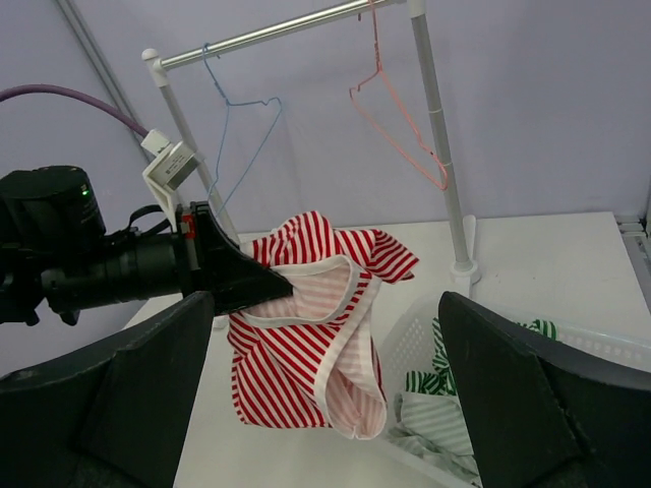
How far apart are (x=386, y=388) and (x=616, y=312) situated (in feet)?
1.324

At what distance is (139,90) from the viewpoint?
1.029 m

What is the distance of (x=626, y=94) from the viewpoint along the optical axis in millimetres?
703

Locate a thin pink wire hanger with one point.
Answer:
(442,181)

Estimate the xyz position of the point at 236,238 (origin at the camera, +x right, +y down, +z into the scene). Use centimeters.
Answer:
(-22.2, -2.4, 94.9)

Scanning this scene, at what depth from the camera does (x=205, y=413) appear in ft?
2.341

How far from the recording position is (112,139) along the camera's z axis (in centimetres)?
104.2

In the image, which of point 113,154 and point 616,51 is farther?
point 113,154

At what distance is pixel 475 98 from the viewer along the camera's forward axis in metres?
0.784

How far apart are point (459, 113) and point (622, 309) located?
464 millimetres

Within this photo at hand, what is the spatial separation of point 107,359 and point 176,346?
0.031 m

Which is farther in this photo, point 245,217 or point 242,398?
point 245,217

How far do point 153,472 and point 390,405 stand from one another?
520 millimetres

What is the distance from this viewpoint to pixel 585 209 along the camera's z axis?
85.9 centimetres

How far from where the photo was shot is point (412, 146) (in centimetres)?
89.0

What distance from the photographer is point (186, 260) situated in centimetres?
34.0

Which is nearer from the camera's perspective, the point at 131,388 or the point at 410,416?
the point at 131,388

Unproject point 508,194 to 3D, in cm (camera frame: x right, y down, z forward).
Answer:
(40.1, -12.1, 89.2)
